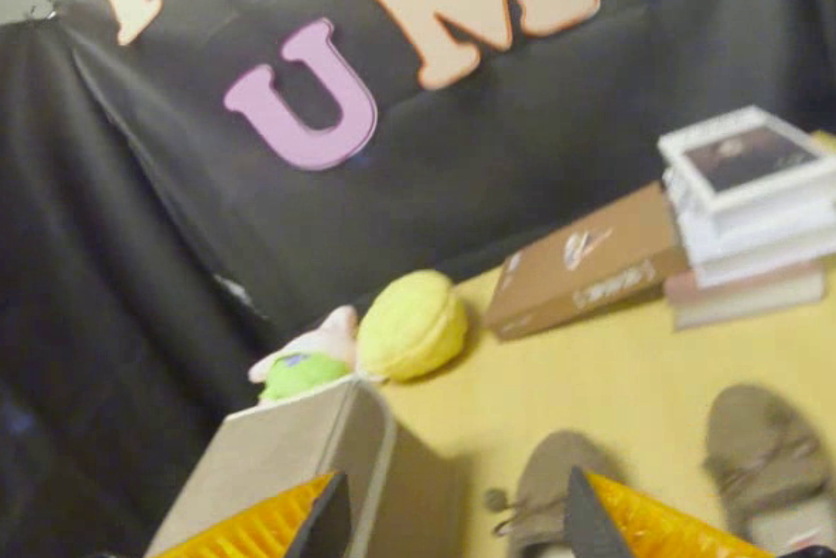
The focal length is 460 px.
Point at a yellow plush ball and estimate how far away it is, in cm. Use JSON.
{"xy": [410, 329], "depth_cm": 59.7}
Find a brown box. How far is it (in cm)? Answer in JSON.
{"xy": [611, 255], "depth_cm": 52.8}
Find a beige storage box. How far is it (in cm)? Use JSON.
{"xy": [323, 432], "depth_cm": 33.0}
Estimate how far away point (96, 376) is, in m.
0.663
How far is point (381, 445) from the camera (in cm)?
36.8
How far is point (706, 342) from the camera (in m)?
0.419
